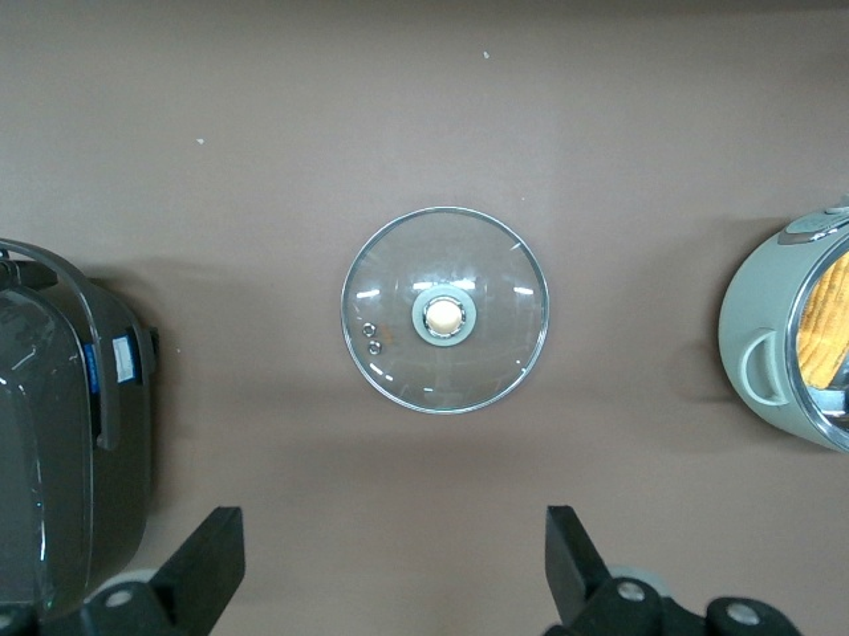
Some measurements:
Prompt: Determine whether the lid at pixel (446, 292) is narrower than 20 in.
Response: yes

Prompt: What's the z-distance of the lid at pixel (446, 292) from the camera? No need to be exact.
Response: 23 in

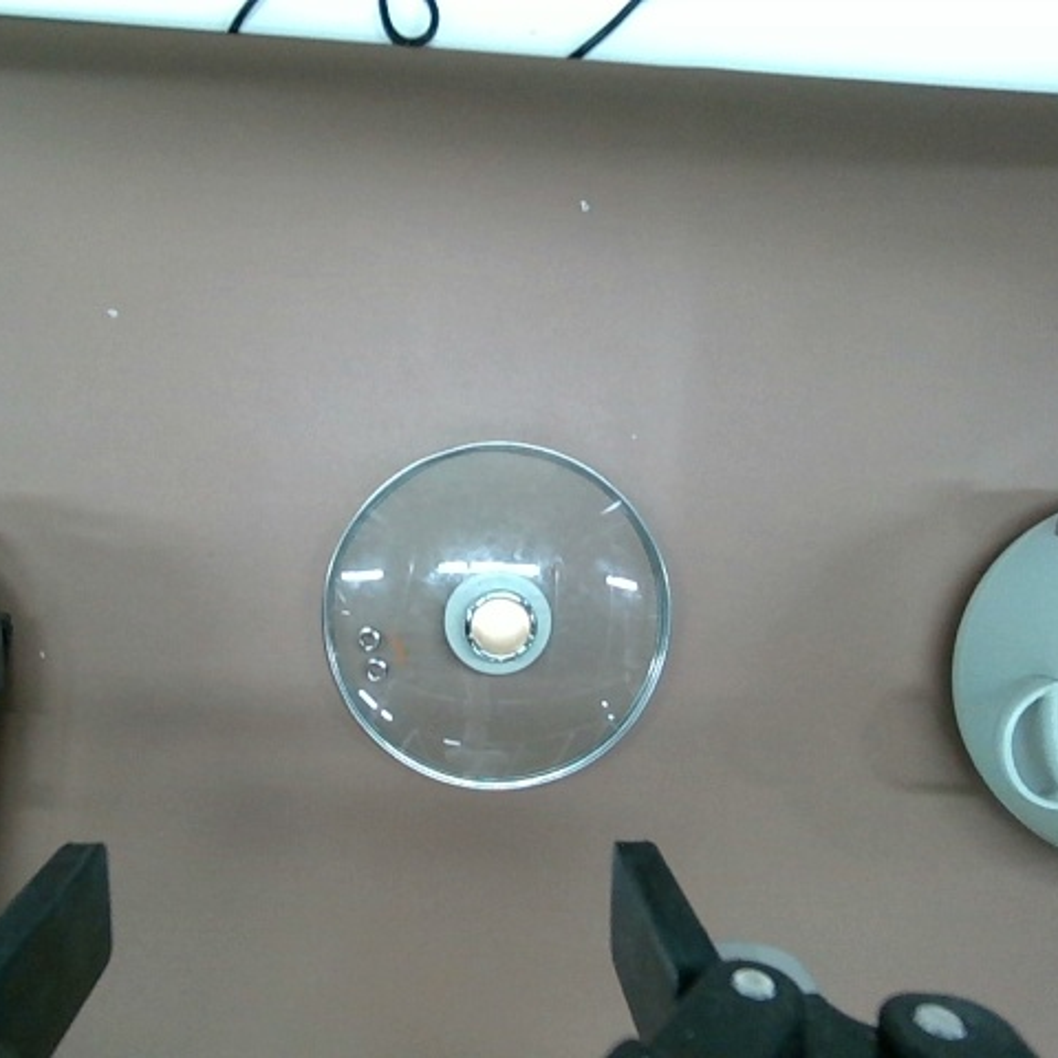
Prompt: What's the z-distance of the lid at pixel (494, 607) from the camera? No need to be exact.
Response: 23 in

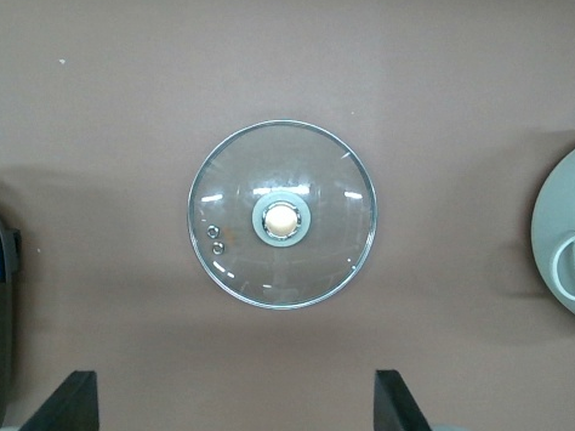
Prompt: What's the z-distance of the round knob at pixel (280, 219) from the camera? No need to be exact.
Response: 23 in

